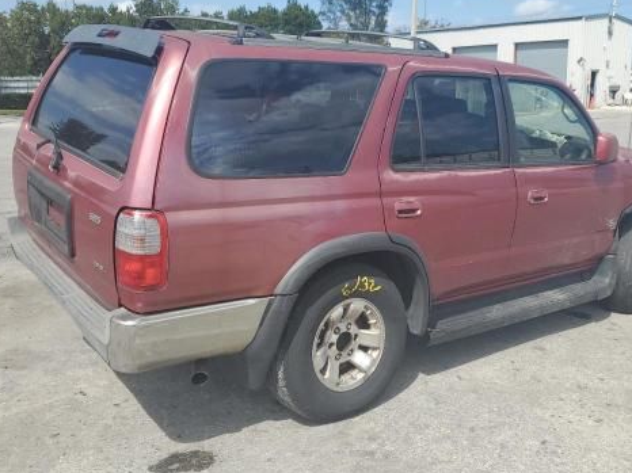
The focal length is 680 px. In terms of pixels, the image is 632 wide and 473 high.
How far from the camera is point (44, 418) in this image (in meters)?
3.52

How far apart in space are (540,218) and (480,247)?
0.57 metres

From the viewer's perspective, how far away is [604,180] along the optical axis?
4.67 metres

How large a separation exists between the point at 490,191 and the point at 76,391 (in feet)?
8.58

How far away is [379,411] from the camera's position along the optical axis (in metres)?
3.70

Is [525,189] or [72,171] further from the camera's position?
[525,189]

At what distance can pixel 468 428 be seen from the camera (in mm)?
3505

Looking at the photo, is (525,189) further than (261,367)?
Yes

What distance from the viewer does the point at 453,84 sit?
386 cm

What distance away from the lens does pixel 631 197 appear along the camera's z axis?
4947 millimetres

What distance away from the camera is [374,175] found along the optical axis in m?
3.40

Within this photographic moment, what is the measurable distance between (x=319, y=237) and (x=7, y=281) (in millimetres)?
3683

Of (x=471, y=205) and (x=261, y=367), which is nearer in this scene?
(x=261, y=367)

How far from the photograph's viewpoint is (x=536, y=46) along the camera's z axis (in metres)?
49.5

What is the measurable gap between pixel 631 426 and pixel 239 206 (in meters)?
2.35

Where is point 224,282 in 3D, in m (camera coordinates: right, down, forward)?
(-0.41, 0.20, 3.00)

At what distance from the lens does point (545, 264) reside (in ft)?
14.5

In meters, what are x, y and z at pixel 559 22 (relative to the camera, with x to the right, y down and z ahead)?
(17.32, -15.25, 47.90)

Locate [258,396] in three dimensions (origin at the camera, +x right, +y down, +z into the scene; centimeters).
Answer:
(-33, 90, 384)

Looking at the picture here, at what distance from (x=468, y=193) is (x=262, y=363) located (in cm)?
152

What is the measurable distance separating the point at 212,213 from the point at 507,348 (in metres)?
2.56
